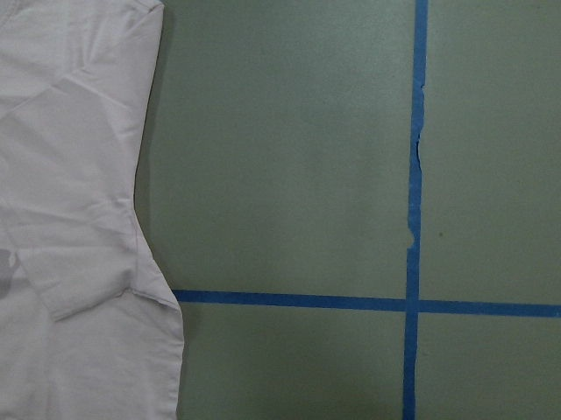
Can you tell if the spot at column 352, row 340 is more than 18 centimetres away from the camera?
Yes
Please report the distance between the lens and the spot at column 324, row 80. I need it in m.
Roughly 0.333 metres.
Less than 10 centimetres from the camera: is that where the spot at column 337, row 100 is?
No
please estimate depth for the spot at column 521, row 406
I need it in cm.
Looks like 31.4 centimetres.
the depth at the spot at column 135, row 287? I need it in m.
Looks like 0.326 metres.
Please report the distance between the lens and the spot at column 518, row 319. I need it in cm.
Somewhere near 31.6 centimetres.
